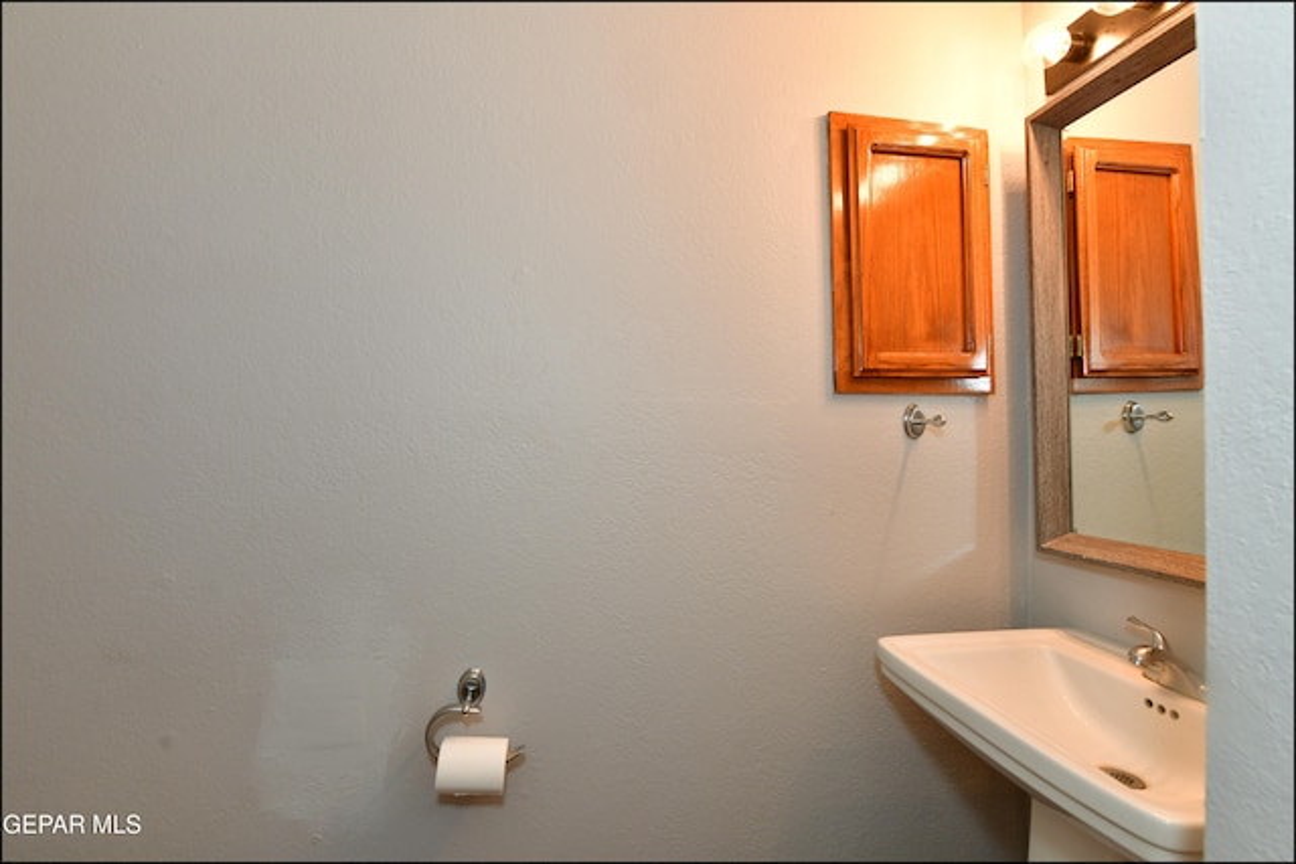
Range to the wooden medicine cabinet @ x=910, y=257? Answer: The camera is 1.051 m from the wooden medicine cabinet @ x=910, y=257.
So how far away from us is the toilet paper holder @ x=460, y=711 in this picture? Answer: Depth: 0.963 m.
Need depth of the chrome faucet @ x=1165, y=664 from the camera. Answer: About 0.832 m from the camera.
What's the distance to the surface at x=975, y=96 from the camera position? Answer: 1.090 m, roughly.
